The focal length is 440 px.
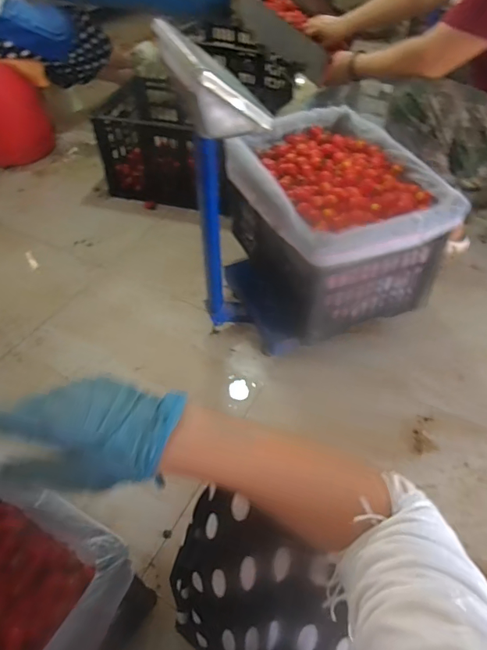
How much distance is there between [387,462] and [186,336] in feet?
1.79

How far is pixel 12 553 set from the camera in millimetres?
690

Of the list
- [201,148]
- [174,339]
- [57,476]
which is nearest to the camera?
[57,476]

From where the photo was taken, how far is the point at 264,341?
109.0 cm

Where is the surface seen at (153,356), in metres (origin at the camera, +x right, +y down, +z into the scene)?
(-0.223, 0.078, 1.101)

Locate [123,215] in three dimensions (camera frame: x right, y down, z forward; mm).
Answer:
(-400, -366, 1486)

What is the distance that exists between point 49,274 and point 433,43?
1154mm

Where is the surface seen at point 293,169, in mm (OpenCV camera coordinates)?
(116, -359, 1025)

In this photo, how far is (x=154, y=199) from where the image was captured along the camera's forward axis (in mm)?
1521

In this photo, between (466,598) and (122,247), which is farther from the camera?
(122,247)

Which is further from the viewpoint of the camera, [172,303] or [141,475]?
[172,303]

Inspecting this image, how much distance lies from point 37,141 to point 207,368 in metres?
1.30

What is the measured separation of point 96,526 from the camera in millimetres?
567

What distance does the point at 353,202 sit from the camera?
915mm

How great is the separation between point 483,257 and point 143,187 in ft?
3.64

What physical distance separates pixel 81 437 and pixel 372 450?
0.76 m

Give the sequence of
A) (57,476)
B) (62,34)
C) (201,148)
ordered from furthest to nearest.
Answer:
(62,34), (201,148), (57,476)

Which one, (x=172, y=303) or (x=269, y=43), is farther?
(x=269, y=43)

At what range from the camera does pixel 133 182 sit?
1.51m

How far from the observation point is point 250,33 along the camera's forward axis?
1.36 m

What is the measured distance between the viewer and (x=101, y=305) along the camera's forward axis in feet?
4.04

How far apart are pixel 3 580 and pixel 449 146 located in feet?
4.12

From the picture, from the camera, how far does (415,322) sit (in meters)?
1.12
